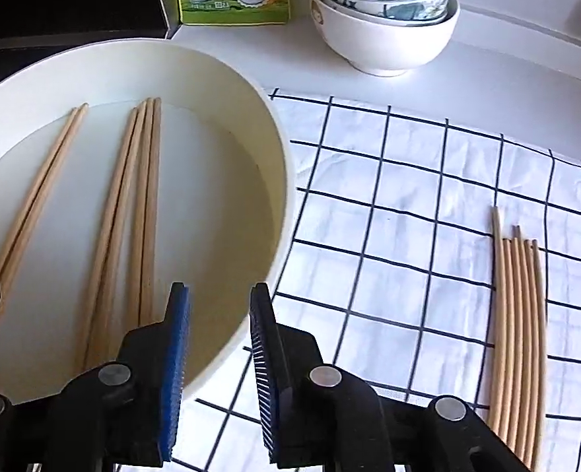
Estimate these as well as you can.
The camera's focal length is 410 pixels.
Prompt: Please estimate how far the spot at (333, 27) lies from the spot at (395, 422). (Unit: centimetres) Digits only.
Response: 30.1

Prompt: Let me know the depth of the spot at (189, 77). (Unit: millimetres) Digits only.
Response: 268

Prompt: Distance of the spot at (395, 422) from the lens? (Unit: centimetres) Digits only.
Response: 7.6

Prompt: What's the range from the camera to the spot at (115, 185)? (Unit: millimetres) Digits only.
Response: 257

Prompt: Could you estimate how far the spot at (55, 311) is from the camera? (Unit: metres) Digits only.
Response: 0.216

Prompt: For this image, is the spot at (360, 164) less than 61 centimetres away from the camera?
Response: yes

